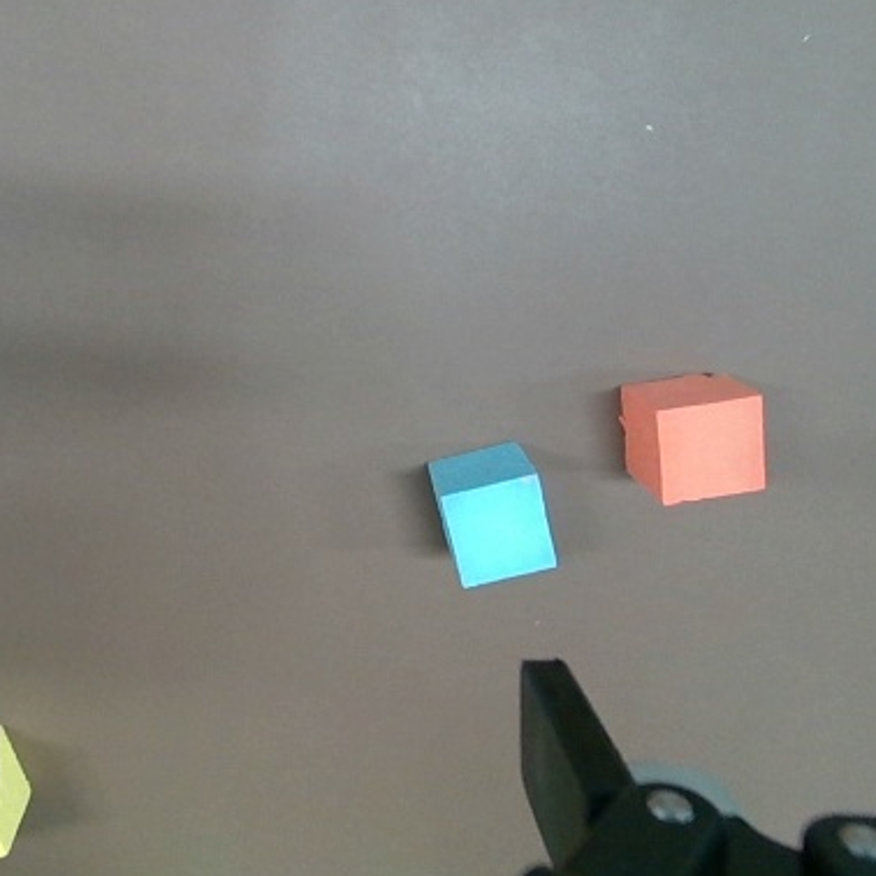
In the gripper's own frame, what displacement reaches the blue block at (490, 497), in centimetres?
It's 11.4 centimetres right, 6.7 centimetres down and 35.0 centimetres forward.
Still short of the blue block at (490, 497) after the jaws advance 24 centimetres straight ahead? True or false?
true
